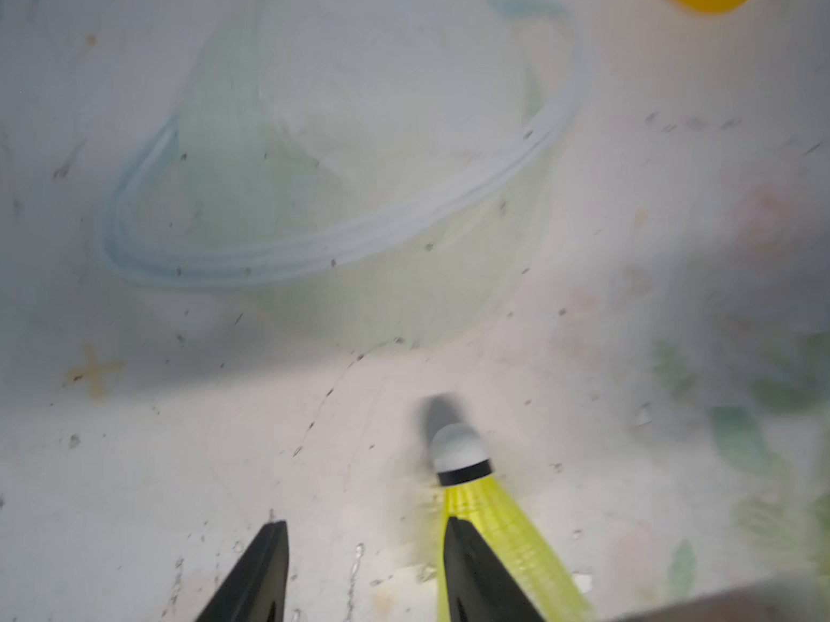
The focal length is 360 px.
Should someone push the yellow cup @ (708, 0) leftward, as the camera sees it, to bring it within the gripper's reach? yes
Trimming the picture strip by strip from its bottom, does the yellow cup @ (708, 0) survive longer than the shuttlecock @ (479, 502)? yes
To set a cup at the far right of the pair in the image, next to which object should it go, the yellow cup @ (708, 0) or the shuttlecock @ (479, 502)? the yellow cup
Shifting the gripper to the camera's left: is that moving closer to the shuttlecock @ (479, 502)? no
